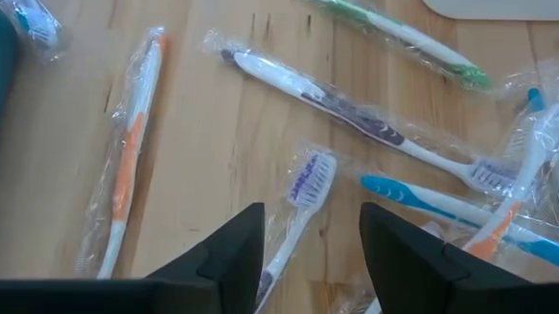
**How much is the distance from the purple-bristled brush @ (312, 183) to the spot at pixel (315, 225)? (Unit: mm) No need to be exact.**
The straight-line distance between the purple-bristled brush @ (312, 183) and the spot at pixel (315, 225) is 23 mm.

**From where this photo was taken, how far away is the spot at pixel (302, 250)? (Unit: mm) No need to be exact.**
The distance between the lens and the spot at pixel (302, 250) is 155 mm.

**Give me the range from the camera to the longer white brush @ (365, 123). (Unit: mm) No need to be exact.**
The longer white brush @ (365, 123) appears at a camera distance of 171 mm.

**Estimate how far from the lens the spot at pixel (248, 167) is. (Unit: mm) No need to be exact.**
In camera coordinates, the spot at pixel (248, 167) has a depth of 171 mm.

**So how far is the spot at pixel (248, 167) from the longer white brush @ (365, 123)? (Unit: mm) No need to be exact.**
The real-world distance between the spot at pixel (248, 167) and the longer white brush @ (365, 123) is approximately 69 mm.

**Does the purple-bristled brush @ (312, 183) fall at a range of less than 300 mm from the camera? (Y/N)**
Y

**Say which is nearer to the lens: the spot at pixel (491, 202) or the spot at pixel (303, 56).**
Depth-wise, of the spot at pixel (491, 202) and the spot at pixel (303, 56), the nearer is the spot at pixel (491, 202).

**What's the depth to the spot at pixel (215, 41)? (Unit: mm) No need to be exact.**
The spot at pixel (215, 41) sits 200 mm from the camera.

